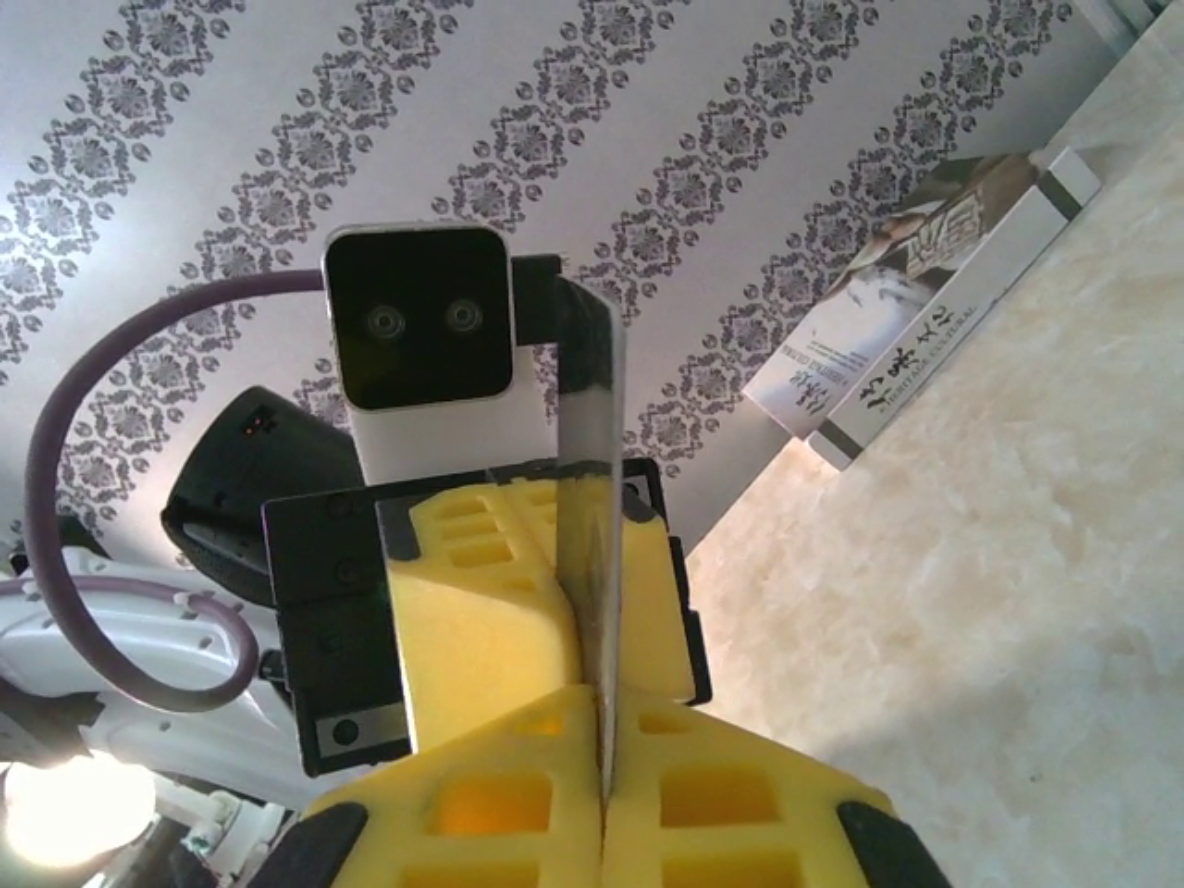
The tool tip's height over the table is 25.4 centimeters.
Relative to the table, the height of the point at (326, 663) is 27.5 centimeters.
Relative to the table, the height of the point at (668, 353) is 12.1 centimeters.
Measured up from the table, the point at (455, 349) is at 29.4 centimeters.
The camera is 29.9 centimeters above the table.
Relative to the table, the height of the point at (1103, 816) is 0.0 centimeters.
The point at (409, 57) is 45.1 centimeters above the table.
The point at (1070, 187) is 1.9 centimeters above the table.
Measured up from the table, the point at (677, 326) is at 13.1 centimeters.
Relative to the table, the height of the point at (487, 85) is 38.9 centimeters.
